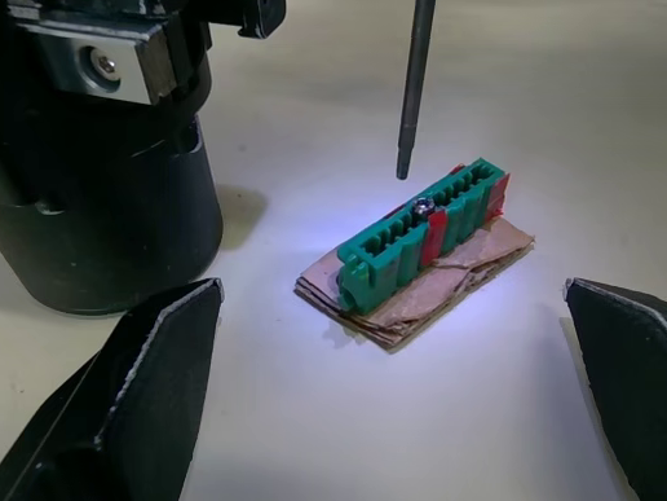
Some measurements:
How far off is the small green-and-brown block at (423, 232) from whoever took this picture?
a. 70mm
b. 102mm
b

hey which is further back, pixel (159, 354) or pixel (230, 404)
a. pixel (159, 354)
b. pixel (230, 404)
b

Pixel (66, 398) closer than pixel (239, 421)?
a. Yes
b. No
a

